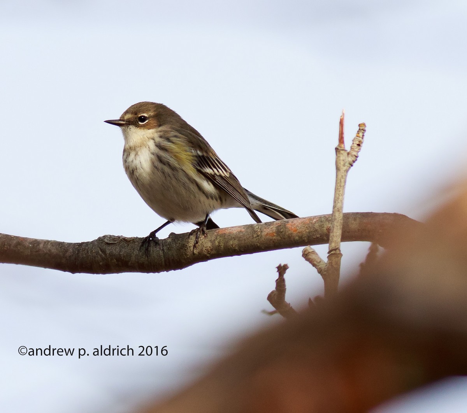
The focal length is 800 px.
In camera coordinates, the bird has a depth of 420 mm.
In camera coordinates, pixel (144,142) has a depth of 430 mm.
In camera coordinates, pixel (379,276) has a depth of 196 mm.
